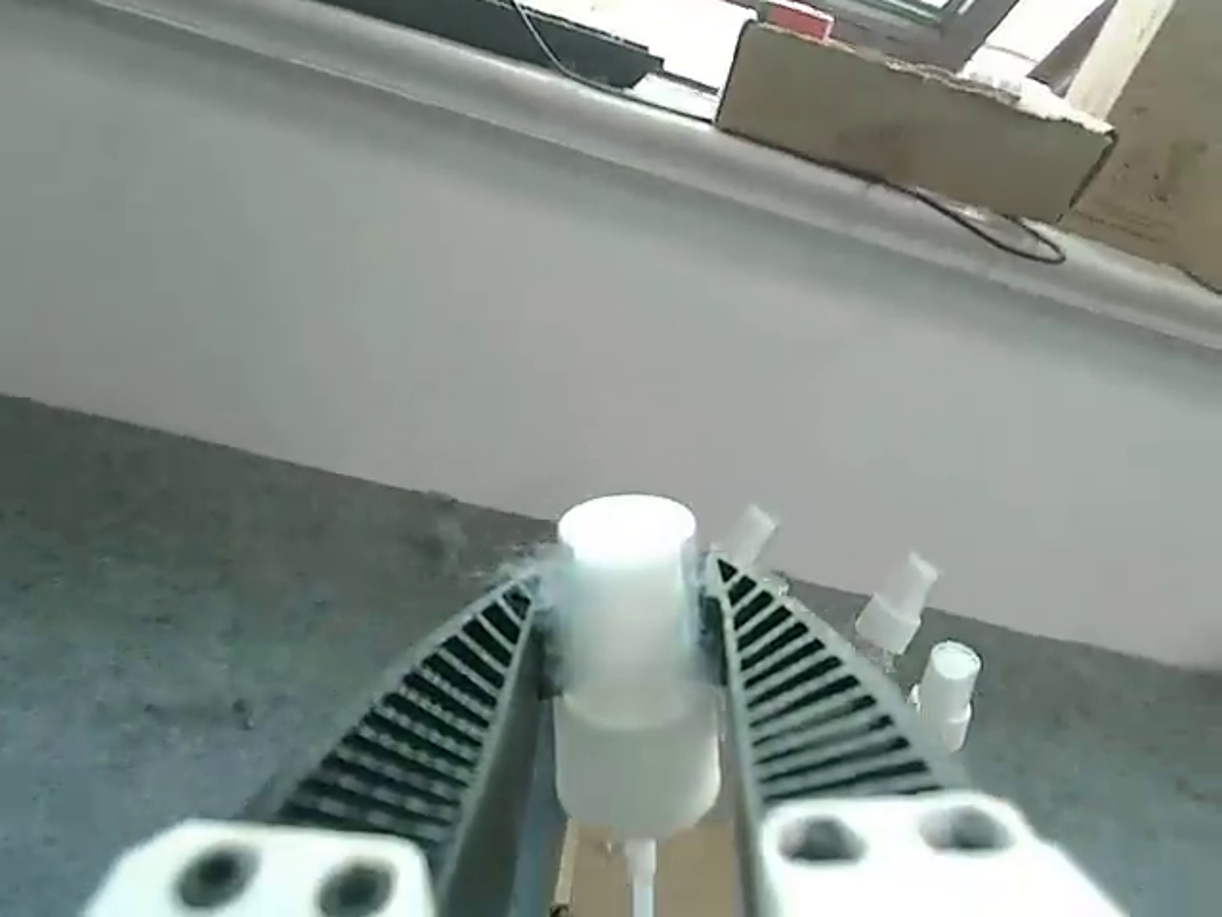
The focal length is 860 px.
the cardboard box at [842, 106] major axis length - 0.17 m
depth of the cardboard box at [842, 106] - 0.39 m
